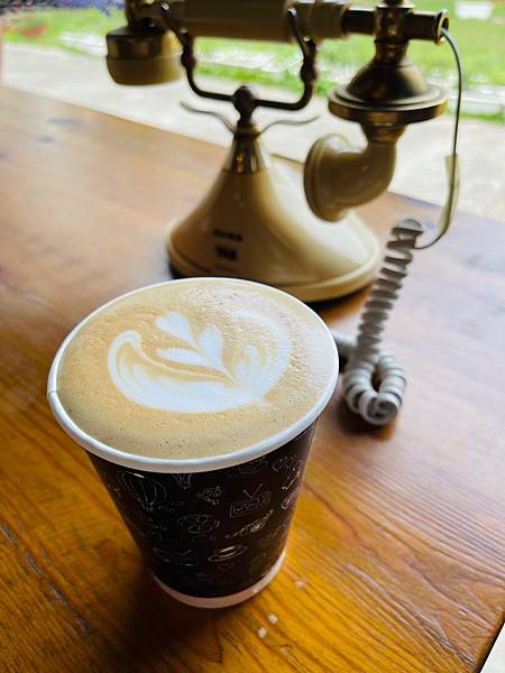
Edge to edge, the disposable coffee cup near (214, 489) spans 9cm.
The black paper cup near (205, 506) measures 9cm across.
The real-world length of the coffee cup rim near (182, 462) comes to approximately 9cm.
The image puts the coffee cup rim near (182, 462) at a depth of 30cm.
